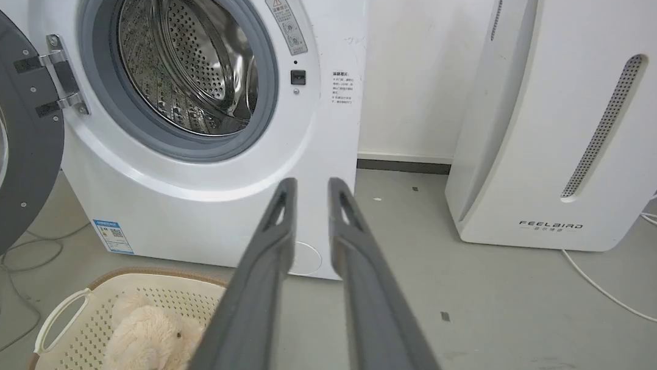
does the FEELBIRD appliance @ column 552, row 136 sit closer to the lens than pixel column 289, row 139 does
(yes/no)

no

What distance is pixel column 268, row 42 from the camera at in cm? Digits only.

41.9

Is pixel column 558, row 298 in front of pixel column 220, row 201, as seen from the camera? (yes/no)

no

what is distance between pixel column 567, row 322 and the FEELBIRD appliance @ column 552, row 136
I need it in cm. Digits only.

39.7

What distance is pixel column 567, row 322 from the camera at in cm? Digits only.

66.6

Let me know the depth of pixel column 239, row 42. I need it in cm. Digits only.

76.2

Can you measure pixel column 220, row 201 to pixel column 558, row 298 in cm? Digits only.

77.5

